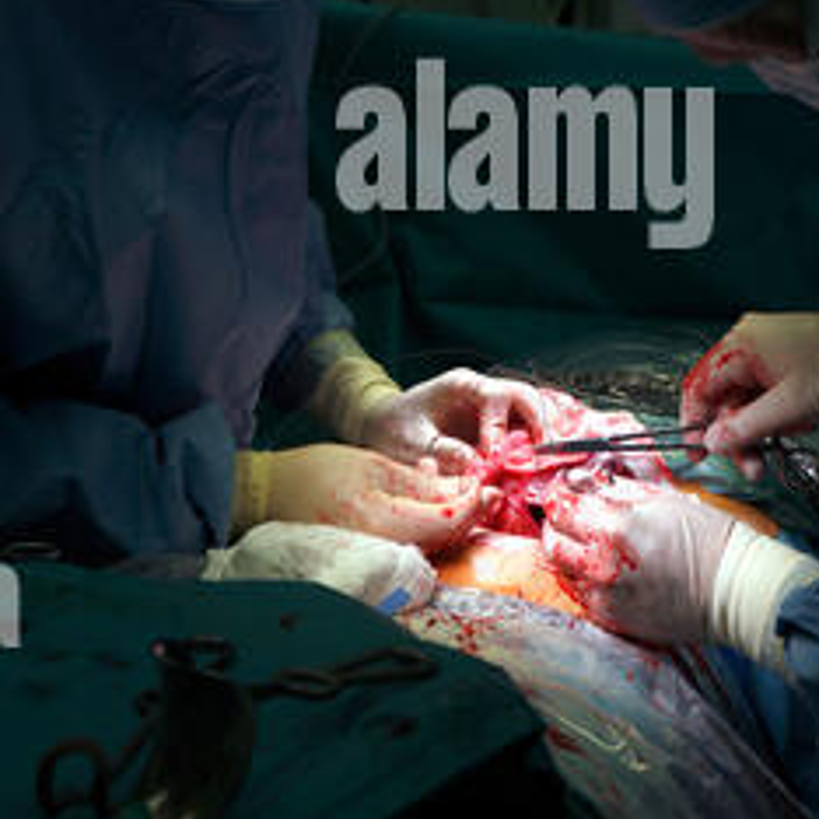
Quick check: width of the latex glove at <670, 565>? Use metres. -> Close to 0.09m.
